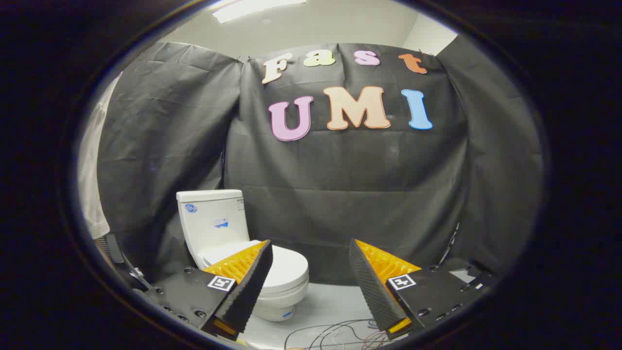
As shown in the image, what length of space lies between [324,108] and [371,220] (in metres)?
0.751

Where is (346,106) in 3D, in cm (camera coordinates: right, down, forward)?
(17.0, -46.7, 76.2)

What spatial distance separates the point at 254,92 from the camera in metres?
0.927

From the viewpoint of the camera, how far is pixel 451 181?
25.56 inches

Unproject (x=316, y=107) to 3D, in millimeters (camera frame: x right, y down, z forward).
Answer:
(7, -479, 814)

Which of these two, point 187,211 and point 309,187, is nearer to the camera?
point 187,211

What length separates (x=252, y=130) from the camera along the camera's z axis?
946 millimetres

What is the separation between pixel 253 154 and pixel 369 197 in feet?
2.458

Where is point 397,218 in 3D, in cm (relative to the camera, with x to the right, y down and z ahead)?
(44.0, 22.7, 75.0)

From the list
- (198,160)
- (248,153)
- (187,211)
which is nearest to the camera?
(187,211)

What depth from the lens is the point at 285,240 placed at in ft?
2.962

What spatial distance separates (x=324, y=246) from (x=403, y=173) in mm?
629

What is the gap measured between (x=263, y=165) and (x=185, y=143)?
1.734ft

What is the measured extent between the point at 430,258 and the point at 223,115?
1.721 m

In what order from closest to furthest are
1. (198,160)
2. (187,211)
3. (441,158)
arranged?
1. (187,211)
2. (441,158)
3. (198,160)

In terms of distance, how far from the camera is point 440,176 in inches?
26.55

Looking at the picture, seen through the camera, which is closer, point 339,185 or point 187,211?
point 187,211

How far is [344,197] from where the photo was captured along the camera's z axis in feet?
2.696

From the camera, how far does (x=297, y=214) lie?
0.886 metres

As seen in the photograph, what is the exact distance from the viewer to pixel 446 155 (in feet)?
2.131

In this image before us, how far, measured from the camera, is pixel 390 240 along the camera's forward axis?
0.755 metres

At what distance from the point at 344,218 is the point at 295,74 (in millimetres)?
1087

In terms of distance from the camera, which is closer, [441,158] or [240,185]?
[441,158]
